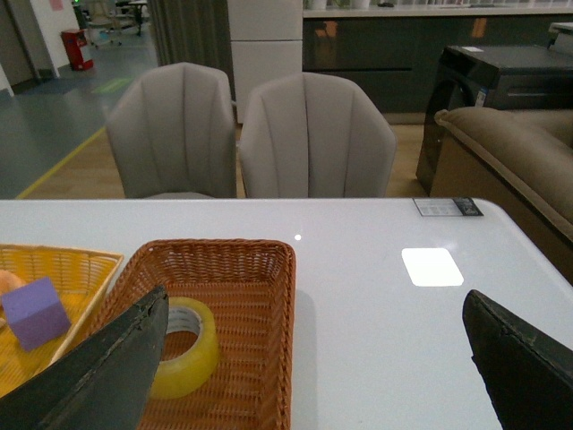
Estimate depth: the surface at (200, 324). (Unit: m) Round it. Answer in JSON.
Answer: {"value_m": 0.45}
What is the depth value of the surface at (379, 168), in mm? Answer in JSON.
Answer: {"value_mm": 1010}
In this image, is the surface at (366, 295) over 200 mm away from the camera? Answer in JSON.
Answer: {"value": true}
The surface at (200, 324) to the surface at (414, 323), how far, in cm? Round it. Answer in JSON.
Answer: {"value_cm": 31}
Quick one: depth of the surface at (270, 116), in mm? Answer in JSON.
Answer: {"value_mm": 983}
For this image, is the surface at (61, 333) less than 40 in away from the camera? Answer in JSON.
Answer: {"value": true}
